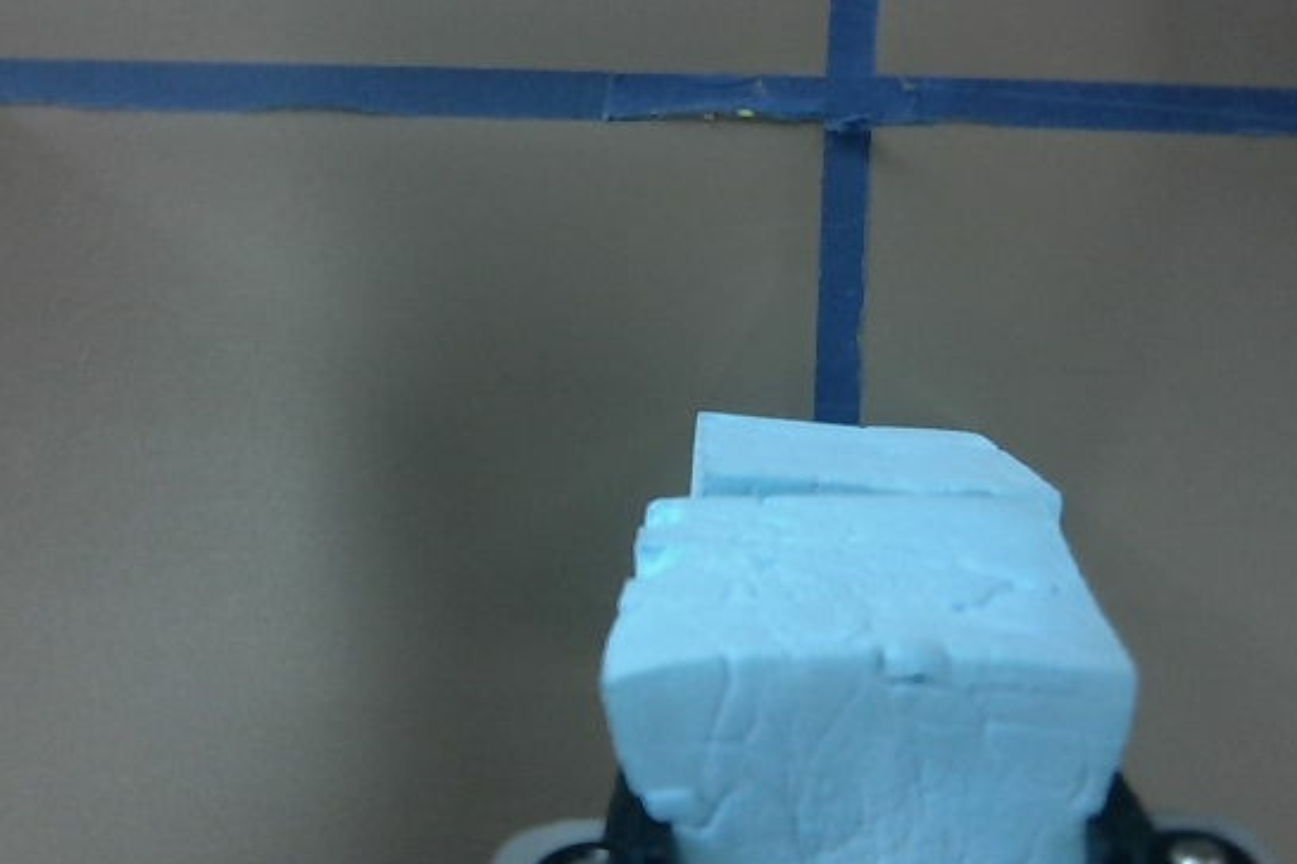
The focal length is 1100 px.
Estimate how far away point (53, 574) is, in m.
0.231
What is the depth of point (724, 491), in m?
0.174
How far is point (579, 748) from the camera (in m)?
0.240
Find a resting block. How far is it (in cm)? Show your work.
Location: (869, 693)
Opposite edges: (605, 708), (1131, 708)
Span in the image = 1131 - 605 = 526 px
True span ≈ 6.2 cm
Depth = focal length × true span / span in the image = 1100 × 6.2 / 526 = 13.0 cm
